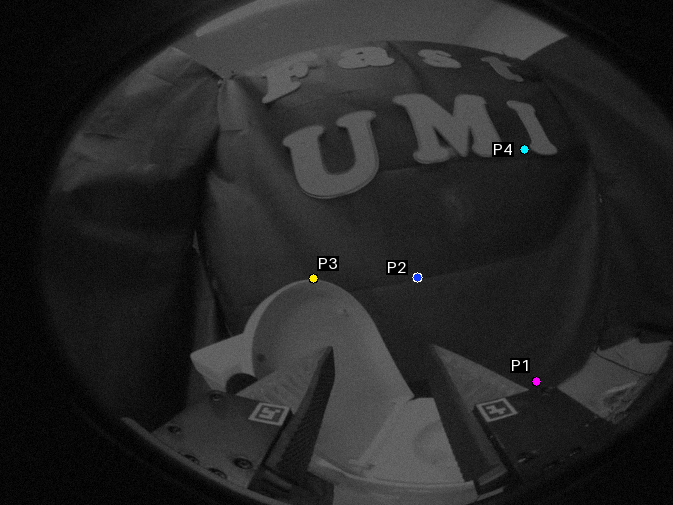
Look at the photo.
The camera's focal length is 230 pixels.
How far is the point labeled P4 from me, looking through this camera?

49.3 cm

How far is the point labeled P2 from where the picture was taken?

61.0 cm

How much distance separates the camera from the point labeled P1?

47.1 cm

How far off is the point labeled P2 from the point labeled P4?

62.4 cm

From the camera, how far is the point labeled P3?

66.8 cm

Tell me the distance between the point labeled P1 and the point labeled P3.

94.2 cm

